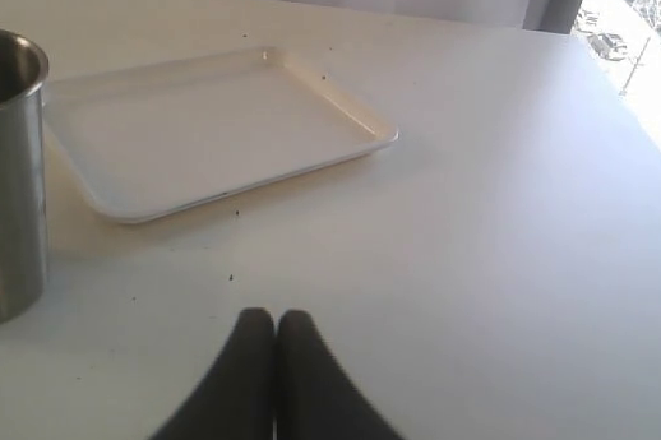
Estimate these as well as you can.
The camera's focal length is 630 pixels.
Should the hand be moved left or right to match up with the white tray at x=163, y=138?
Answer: Left
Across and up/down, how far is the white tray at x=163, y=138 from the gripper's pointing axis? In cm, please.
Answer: 7.5 cm left and 4.1 cm down
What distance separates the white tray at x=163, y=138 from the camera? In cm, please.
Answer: 46.1 cm
